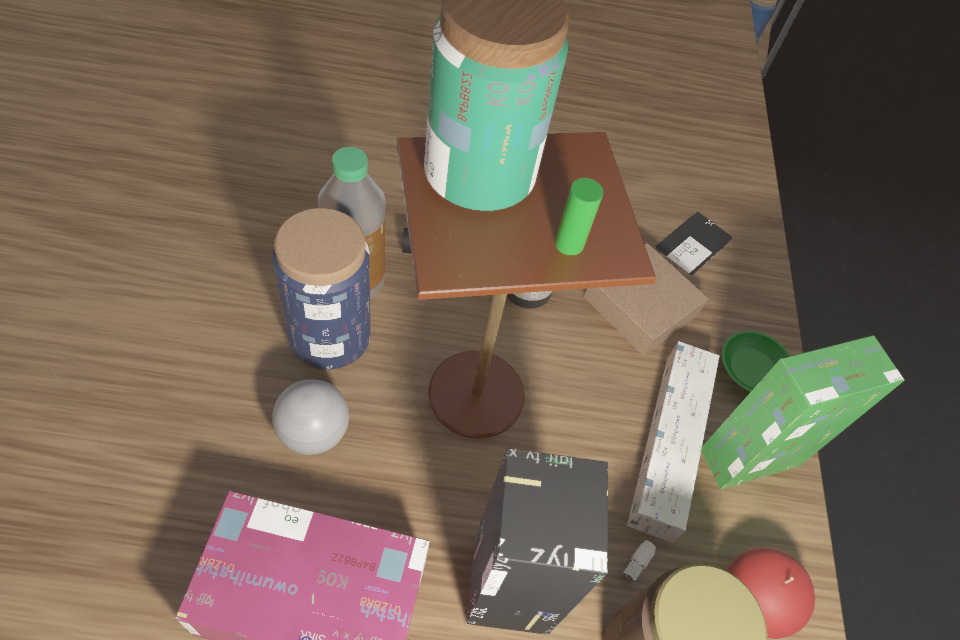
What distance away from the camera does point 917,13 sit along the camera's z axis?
8.142 feet

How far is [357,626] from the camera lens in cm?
54.5

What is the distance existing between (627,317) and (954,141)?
6.201ft

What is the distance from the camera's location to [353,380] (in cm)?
72.9

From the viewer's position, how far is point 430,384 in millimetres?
729

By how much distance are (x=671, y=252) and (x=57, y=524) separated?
0.669 meters

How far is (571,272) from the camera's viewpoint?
0.477 meters

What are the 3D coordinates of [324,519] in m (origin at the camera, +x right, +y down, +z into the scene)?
(-0.121, 0.156, 0.584)

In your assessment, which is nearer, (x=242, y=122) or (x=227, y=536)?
(x=227, y=536)

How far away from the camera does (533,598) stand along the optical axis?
0.527m

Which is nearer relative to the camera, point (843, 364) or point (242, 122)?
point (843, 364)

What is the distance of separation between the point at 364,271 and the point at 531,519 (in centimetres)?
26.9

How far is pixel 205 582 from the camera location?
21.63 inches

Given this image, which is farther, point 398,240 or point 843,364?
point 398,240

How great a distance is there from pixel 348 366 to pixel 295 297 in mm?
127

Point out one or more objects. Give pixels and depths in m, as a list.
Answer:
- box (539,541): 0.465 m
- ball (310,417): 0.635 m

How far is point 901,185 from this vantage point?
79.16 inches

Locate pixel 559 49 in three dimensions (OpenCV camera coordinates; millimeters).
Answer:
(43, -148, 410)
